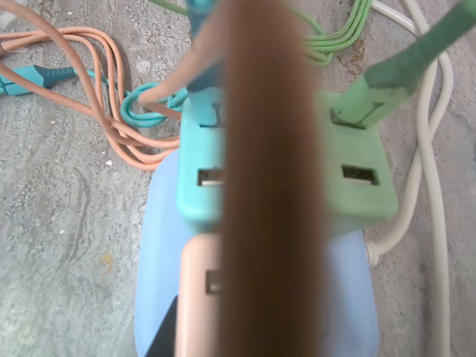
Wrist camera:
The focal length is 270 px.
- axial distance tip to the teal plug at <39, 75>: 11 centimetres
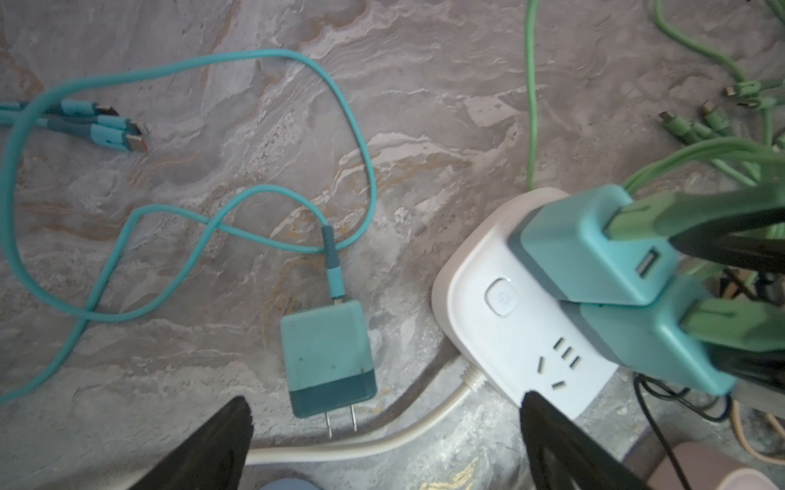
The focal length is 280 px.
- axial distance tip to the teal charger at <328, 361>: 3 centimetres
